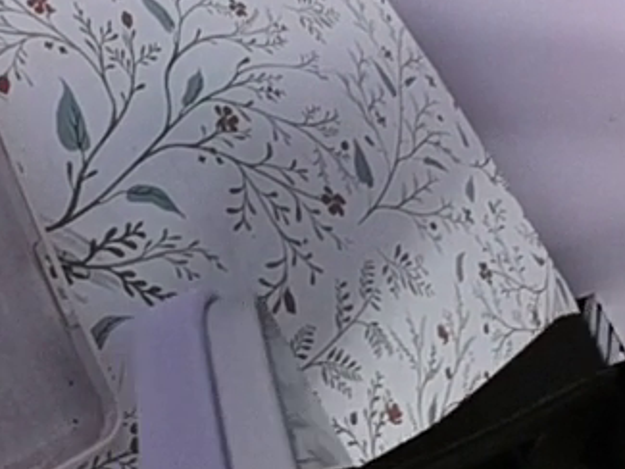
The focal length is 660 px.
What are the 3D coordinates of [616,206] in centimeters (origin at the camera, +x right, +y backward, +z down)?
(29.7, -59.5, -2.8)

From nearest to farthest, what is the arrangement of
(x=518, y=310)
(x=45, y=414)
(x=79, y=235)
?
(x=45, y=414) → (x=79, y=235) → (x=518, y=310)

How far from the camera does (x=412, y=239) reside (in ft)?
1.31

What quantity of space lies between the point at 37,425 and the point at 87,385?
23mm

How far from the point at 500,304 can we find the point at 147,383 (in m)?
0.42

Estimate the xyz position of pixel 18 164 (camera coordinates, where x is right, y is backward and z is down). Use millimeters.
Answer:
(-104, -215, -25)

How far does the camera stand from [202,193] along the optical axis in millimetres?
280

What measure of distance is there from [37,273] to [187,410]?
153 mm

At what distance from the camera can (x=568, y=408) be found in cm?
14.0

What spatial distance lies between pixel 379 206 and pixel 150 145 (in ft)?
0.53

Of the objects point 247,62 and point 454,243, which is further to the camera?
point 454,243

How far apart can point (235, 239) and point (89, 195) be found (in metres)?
0.07

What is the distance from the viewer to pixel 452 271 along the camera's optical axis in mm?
423

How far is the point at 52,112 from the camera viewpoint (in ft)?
0.77

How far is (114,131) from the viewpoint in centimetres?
25.5

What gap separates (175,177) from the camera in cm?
27.2

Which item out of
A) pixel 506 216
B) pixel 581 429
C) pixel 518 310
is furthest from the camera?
pixel 506 216

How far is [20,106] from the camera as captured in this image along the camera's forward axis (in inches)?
8.83

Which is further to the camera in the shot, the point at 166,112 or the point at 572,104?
the point at 572,104

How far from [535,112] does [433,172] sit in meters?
0.18

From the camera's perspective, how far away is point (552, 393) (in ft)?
0.46

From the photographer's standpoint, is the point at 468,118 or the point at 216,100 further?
the point at 468,118

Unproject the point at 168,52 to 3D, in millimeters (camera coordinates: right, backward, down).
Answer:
(-69, -300, -87)
